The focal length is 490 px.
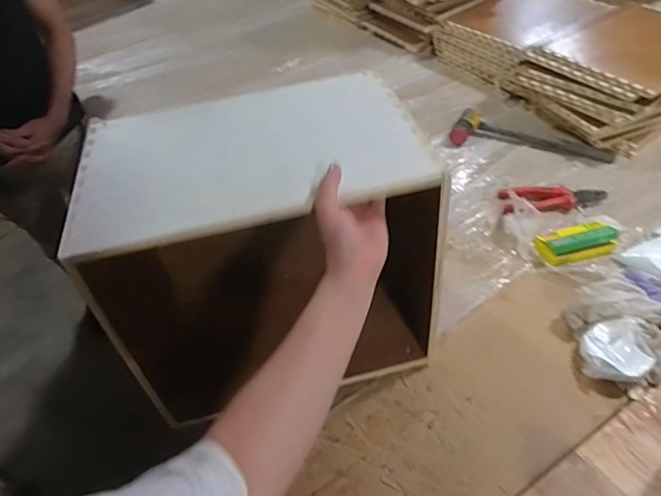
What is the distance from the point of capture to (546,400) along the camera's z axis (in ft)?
2.253

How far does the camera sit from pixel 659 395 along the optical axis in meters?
0.674

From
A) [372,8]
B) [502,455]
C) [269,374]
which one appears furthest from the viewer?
[372,8]

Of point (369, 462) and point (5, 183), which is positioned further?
point (5, 183)

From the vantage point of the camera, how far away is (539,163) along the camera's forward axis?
1.044m

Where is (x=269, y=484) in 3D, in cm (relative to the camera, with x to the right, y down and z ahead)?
(-5.1, 19.9, 41.4)

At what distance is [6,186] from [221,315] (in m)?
0.819

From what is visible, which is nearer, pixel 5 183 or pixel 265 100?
pixel 265 100

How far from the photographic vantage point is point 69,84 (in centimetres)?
127.7

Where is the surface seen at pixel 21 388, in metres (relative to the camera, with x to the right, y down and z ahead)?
(-1.016, 0.464, 1.622)

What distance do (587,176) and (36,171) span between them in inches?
50.67

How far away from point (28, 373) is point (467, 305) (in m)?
1.541

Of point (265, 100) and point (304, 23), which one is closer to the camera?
point (265, 100)

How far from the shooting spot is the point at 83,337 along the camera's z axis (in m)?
1.675

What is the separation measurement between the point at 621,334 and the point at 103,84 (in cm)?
142.0

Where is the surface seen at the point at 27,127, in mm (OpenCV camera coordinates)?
(-713, -283, 1161)

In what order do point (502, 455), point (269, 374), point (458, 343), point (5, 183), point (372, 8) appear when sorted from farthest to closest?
point (372, 8) > point (5, 183) > point (458, 343) > point (502, 455) > point (269, 374)

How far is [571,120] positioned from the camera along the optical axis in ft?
3.425

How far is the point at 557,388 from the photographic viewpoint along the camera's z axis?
2.287 ft

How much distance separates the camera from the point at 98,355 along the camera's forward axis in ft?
5.392

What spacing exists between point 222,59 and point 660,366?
121.8 centimetres

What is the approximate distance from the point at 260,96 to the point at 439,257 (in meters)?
0.323

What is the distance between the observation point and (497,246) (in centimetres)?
89.7
